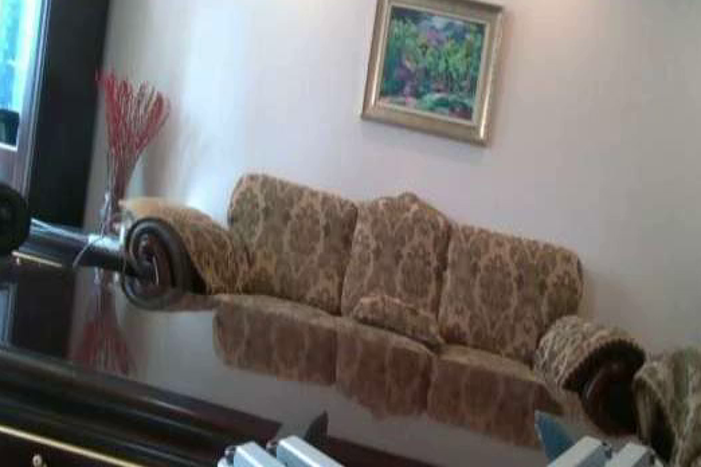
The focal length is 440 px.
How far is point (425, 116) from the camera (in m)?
2.766
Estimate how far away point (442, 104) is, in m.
2.761
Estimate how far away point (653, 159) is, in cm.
267.9
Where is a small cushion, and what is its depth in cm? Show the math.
Position in the image: (380, 310)
Endpoints: (359, 303), (437, 331)
Apparent size = √((437 - 359)² + (331 - 303)²) = 83 px
True size ≈ 37.4 cm
Depth = focal length × true size / apparent size = 440 × 37.4 / 83 = 198.3 cm
